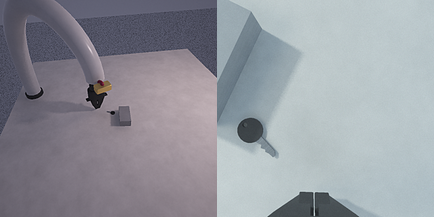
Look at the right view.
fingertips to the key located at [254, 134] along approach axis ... 1cm
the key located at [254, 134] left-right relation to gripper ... left
